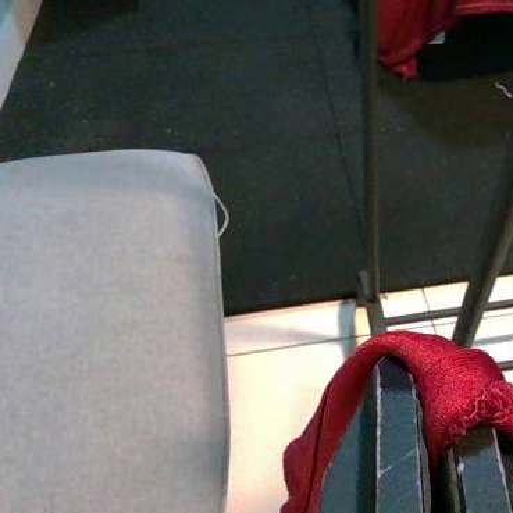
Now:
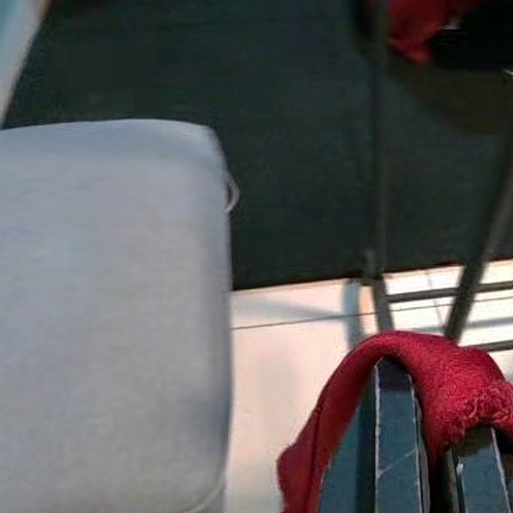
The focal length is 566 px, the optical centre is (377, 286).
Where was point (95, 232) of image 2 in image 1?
[84, 269]
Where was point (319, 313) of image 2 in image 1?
[315, 337]
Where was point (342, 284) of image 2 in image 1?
[337, 306]
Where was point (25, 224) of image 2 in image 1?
[13, 263]
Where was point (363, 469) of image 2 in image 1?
on the gripper
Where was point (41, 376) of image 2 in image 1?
[31, 423]
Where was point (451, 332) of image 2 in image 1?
hidden
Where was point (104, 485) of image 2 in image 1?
out of view
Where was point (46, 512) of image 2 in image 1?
out of view
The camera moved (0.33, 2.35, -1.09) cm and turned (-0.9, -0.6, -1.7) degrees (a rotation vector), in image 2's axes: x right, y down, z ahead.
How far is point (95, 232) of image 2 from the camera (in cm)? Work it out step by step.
In image 1: (84, 269)
Lens distortion: small
Corrected for the turn = (84, 269) rotated by (0.9, 0.6, 1.7) degrees = (92, 252)
Parallax in y = 252 − 232 = 20 px
Pixels from centre = 252 − 286 = -34 px
Depth = (focal length × move down − pixels from centre × move ahead) ÷ parallax = (566 × 2.35 − (-34) × (-1.09)) ÷ 20 = (1330.1 − 37.06) ÷ 20 = 1293.04 ÷ 20 = 64.7 cm
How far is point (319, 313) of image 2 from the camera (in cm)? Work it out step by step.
In image 1: (315, 337)
Lens distortion: small
Corrected for the turn = (315, 337) rotated by (0.9, 0.6, 1.7) degrees = (320, 326)
Parallax in y = 326 − 313 = 13 px
Pixels from centre = 326 − 286 = 40 px
Depth = (focal length × move down − pixels from centre × move ahead) ÷ parallax = (566 × 2.35 − 40 × (-1.09)) ÷ 13 = (1330.1 − (-43.6)) ÷ 13 = 1373.7 ÷ 13 = 105.7 cm
